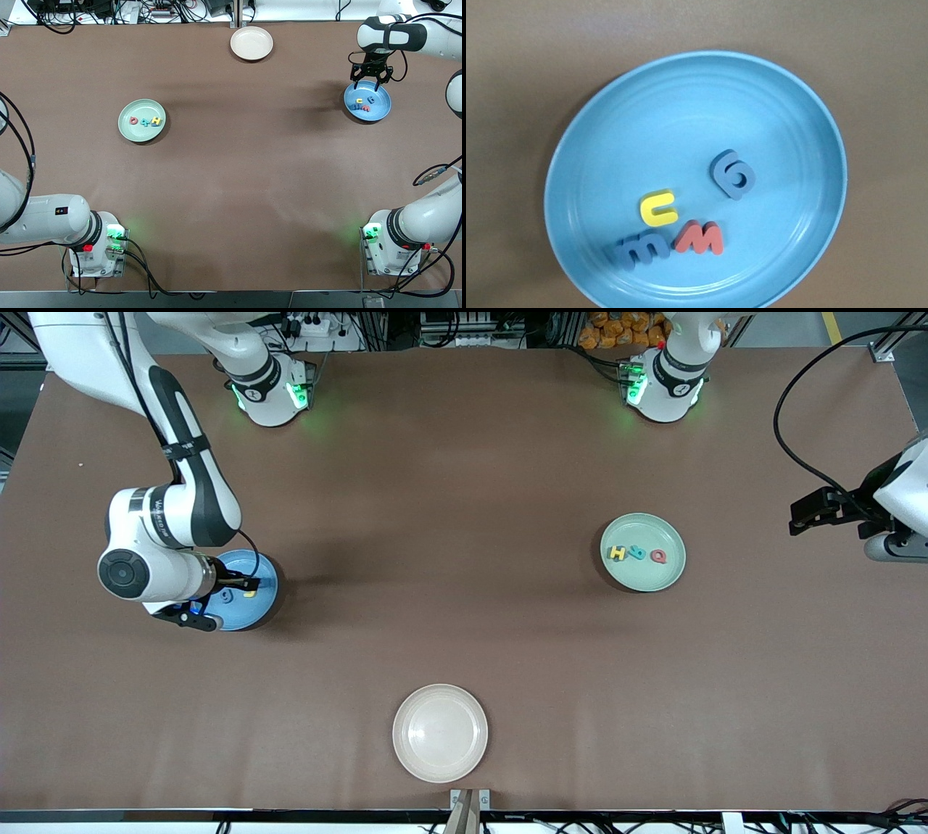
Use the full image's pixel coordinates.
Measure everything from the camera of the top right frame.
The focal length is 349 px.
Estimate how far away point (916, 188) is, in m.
0.271
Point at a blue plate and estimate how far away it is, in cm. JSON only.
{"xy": [791, 138], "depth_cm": 22.9}
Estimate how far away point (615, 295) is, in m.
0.251
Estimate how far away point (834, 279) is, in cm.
29.6
